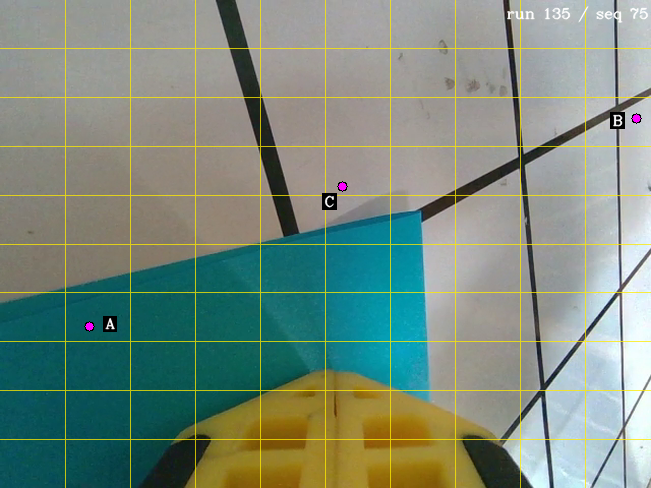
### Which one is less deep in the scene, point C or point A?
point A

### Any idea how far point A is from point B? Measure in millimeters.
271

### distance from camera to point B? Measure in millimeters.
217

